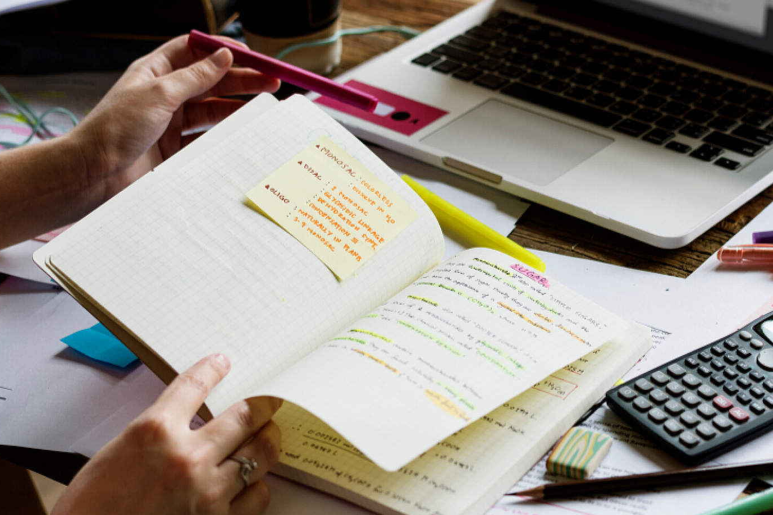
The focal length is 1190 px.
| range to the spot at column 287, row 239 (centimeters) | 62 |
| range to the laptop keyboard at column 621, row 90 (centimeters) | 84 |
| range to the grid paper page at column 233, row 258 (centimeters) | 61 |
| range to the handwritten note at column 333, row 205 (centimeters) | 64 |
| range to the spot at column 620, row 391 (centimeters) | 58 |
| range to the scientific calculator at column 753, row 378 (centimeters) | 59 |
